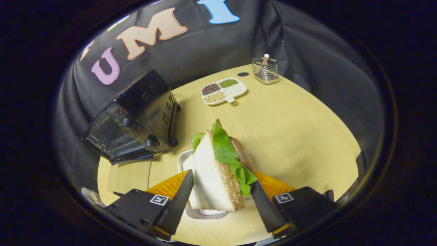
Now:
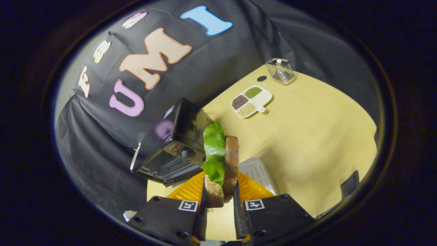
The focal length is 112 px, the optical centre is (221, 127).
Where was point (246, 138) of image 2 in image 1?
[205, 124]
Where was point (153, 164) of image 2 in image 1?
[104, 136]
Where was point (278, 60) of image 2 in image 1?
[266, 55]
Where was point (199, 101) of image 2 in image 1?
[172, 82]
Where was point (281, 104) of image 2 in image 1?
[253, 99]
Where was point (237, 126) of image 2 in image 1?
[199, 112]
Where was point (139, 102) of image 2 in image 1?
[116, 71]
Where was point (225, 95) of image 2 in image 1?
[200, 82]
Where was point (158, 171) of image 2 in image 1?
[107, 144]
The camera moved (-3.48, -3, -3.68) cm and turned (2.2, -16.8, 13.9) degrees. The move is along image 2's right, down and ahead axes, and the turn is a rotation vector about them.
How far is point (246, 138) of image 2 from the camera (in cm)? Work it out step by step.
In image 1: (205, 124)
Lens distortion: small
With the camera's turn undone = (205, 124) rotated by (-2.2, 16.8, -13.9) degrees = (238, 128)
Shift in y = 128 - 138 = -10 px
Pixels from centre = 128 - 127 = 1 px
Depth = (focal length · move down - pixels from centre · move ahead) / shift = (112 · (-3) - 1 · (-3.68)) / (-10) = (-336 - (-3.68)) / (-10) = -332.32 / (-10) = 33.2 cm
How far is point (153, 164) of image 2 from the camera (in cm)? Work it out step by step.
In image 1: (104, 136)
Lens distortion: too large to triangulate
Depth ≈ 39.6 cm
